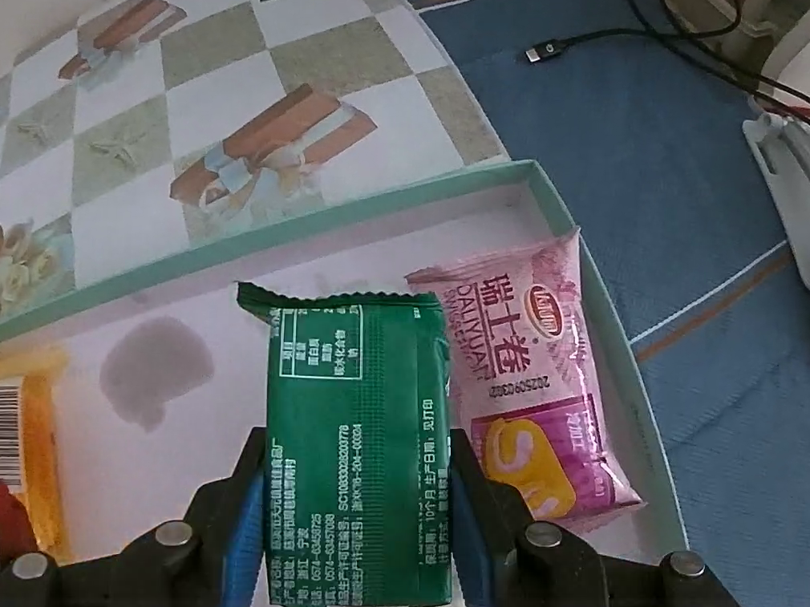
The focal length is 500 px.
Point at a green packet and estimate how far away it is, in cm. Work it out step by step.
Pixel: (358, 370)
Opposite edges: (267, 451), (449, 433)
Apparent size = sqrt((449 - 267)^2 + (451 - 433)^2) = 183 px
Actual size: about 3.9 cm
Distance from the camera = focal length * actual size / apparent size = 500 * 3.9 / 183 = 10.7 cm
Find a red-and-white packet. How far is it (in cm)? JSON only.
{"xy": [524, 374], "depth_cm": 14.2}
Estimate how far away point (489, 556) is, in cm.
7.2
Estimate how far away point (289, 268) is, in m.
0.204
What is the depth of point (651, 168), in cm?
20.6
